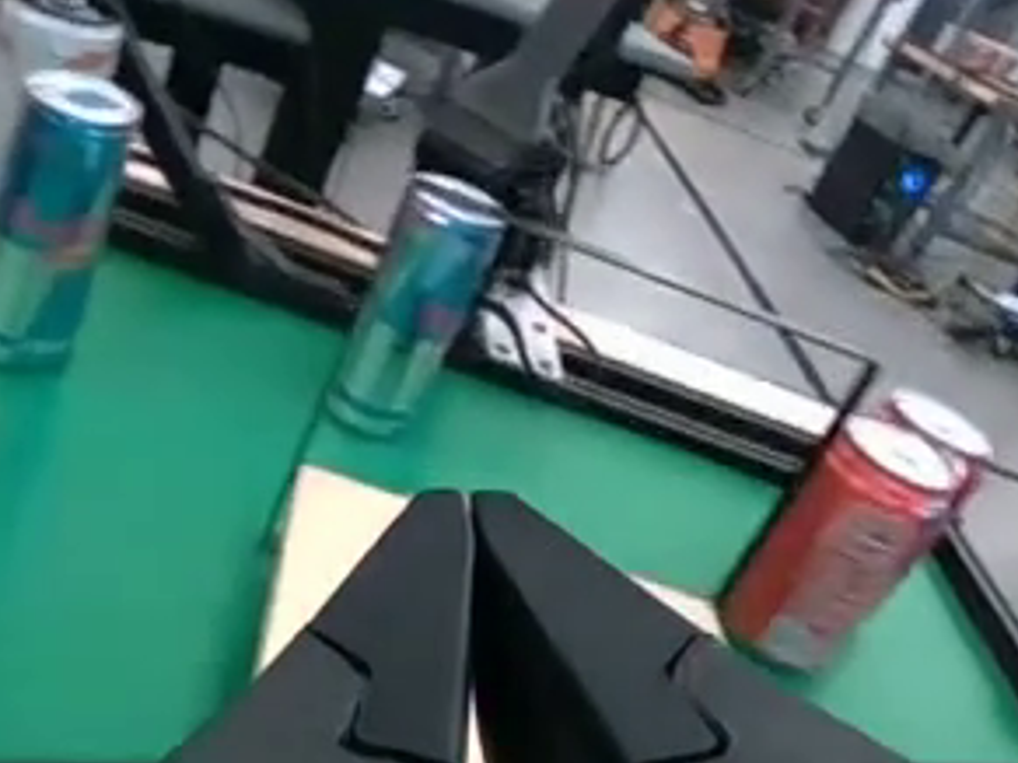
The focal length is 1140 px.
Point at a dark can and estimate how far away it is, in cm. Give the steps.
Position in the image: (82, 113)
Edge pixels: (12, 364), (90, 73)
Size in the image = √((90 − 12)² + (364 − 73)²) = 301 px
Physical size ≈ 14.2 cm
Distance = focal length × physical size / size in the image = 1140 × 14.2 / 301 = 53.8 cm
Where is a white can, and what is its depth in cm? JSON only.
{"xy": [57, 29], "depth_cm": 52.1}
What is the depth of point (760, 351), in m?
3.308
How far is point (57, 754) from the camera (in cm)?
37.7
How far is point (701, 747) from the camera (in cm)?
6.1
